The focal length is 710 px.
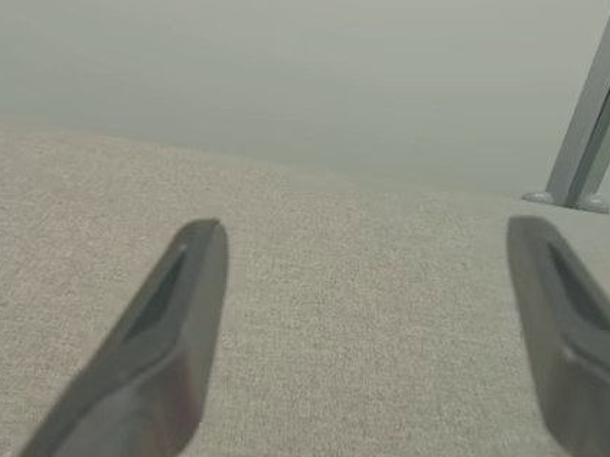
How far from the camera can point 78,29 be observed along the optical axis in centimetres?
71.2

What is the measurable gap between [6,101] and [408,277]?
1.820ft

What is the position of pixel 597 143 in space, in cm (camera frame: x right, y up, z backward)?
(32.8, 9.5, -75.9)

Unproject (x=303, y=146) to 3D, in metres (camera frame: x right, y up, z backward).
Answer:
(0.000, 0.089, -0.764)

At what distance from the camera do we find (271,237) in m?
0.378

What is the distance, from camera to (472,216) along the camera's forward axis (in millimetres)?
437

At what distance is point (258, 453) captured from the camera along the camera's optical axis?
25.5cm

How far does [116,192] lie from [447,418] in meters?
0.219

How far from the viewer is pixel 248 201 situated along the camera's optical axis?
1.354ft

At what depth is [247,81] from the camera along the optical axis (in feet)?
2.397

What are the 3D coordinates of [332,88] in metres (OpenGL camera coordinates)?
(0.029, 0.145, -0.729)

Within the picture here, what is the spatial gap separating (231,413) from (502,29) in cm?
54.5

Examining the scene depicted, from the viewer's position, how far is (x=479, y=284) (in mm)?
364

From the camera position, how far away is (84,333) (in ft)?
0.965

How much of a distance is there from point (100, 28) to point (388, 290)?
19.36 inches

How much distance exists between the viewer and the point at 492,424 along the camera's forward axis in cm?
27.8

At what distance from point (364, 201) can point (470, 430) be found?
190 mm
